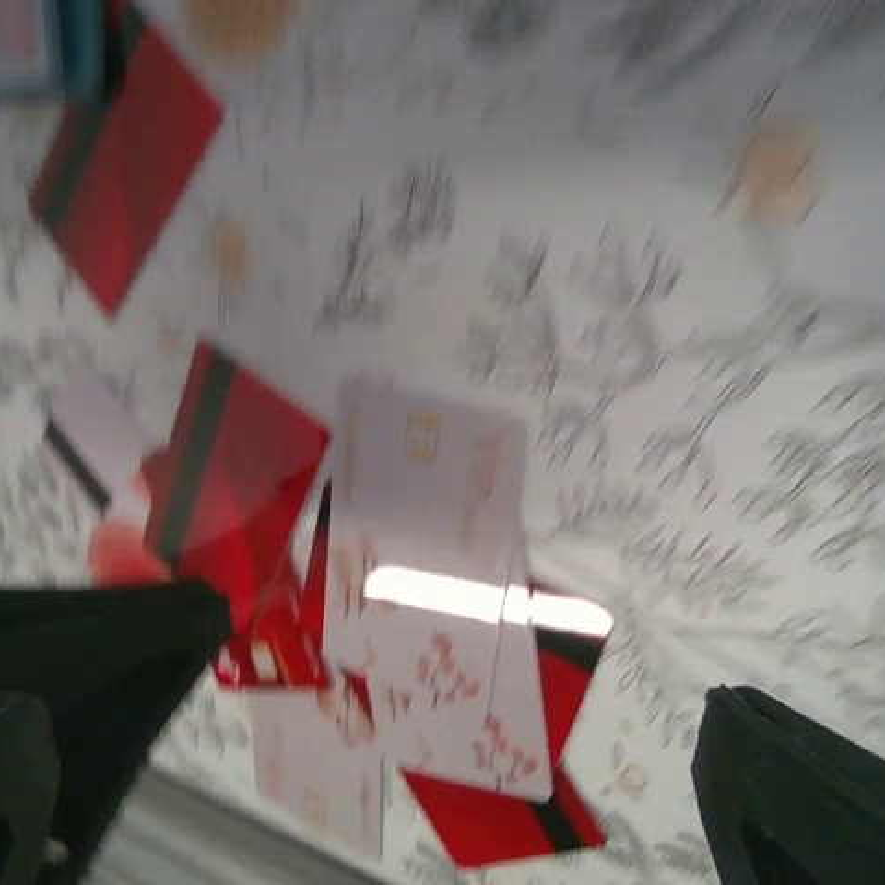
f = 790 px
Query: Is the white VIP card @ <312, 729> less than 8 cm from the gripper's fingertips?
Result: No.
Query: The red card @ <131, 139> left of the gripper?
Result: Yes.
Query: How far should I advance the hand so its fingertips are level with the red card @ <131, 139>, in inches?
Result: Roughly 6.9 in.
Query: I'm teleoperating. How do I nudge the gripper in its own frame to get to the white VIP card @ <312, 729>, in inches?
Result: Left: 0.9 in, down: 4.8 in and forward: 4.8 in.
